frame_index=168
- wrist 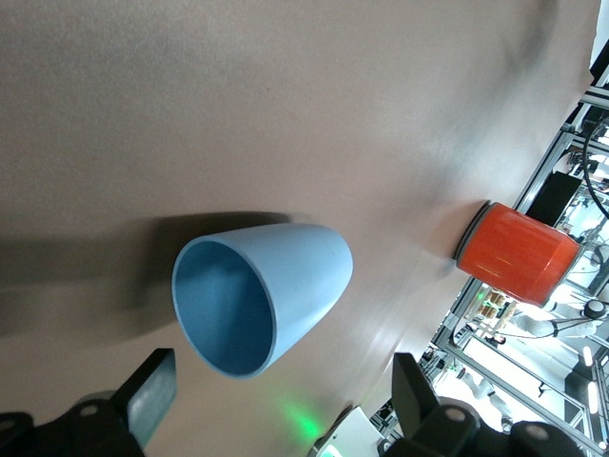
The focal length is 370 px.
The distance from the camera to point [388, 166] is 35.7 centimetres.
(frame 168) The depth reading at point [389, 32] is 25.2 centimetres.
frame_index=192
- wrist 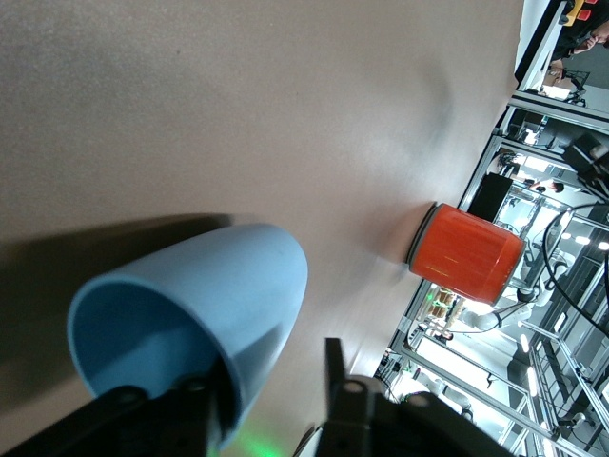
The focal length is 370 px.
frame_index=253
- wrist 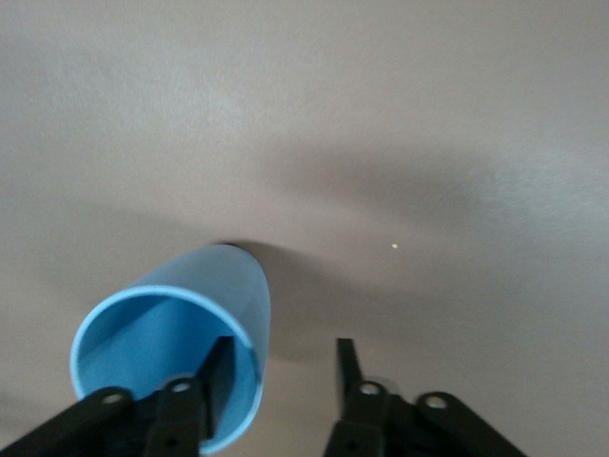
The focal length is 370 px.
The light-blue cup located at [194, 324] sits 22.3 centimetres from the camera.
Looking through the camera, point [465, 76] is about 21.0 centimetres away.
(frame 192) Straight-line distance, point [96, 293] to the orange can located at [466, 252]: 75.8 centimetres.
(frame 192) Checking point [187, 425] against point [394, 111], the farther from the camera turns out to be point [394, 111].
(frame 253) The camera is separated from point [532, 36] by 20.4 centimetres.
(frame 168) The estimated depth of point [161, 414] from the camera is 13.8 centimetres.
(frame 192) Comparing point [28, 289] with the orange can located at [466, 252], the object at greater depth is the orange can located at [466, 252].
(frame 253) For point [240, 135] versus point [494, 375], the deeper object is point [494, 375].
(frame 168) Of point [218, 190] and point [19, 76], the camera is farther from point [218, 190].
